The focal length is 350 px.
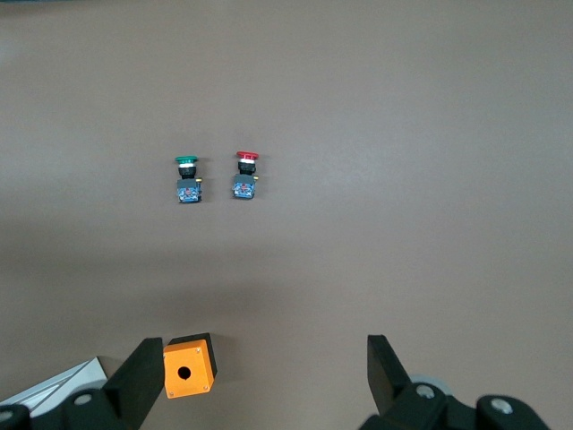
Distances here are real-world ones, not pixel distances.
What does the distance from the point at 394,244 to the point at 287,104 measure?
1.024 feet

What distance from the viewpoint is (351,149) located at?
2.007 feet

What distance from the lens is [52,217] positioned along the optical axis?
2.033ft

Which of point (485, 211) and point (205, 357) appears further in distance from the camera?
point (485, 211)

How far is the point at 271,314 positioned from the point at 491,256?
0.411 meters

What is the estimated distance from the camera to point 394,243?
0.622 meters

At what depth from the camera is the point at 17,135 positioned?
0.611m

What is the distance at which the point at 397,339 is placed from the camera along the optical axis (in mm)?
633

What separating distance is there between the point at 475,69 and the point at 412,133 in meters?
0.157

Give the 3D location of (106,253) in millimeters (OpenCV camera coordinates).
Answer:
(-331, 66, 624)

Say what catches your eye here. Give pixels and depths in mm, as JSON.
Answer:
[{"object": "orange box", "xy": [189, 367], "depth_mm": 571}]

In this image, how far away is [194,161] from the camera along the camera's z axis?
60.3 centimetres

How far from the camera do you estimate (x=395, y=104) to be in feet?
1.990

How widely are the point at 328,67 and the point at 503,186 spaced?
0.377 m

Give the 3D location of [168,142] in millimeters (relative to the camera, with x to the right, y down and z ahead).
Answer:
(-212, -130, 612)

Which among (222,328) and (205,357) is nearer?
(205,357)

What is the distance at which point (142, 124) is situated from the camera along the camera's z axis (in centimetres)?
61.0
